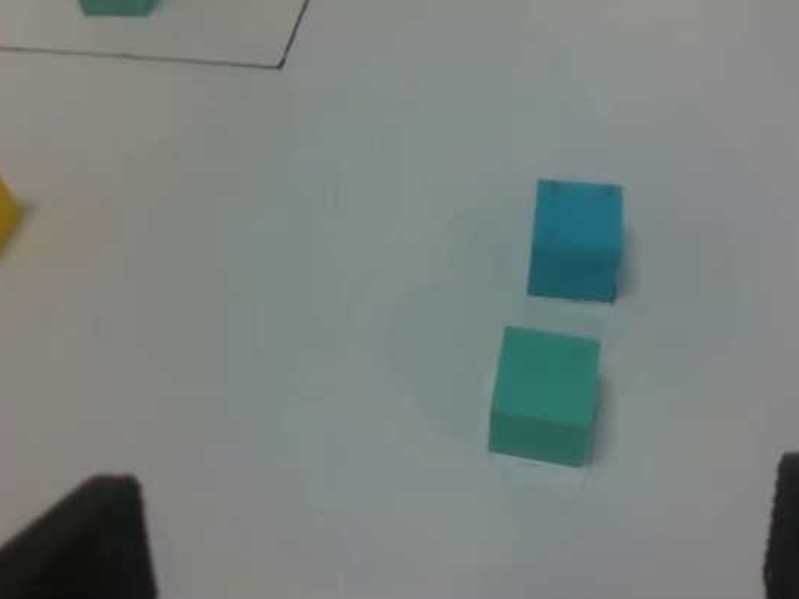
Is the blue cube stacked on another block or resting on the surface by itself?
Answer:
The blue cube is resting on the surface by itself.
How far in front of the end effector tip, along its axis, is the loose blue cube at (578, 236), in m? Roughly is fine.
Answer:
Around 0.28 m.
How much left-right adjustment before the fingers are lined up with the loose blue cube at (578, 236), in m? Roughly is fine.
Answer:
Right by 0.08 m.
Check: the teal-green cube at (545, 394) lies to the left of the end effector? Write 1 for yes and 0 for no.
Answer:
0
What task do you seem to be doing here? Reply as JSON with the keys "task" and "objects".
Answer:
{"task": "probably picking up or arranging coloured blocks", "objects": ["blue cube", "green cubes"]}
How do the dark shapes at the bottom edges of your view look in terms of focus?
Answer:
Blurry and out of focus
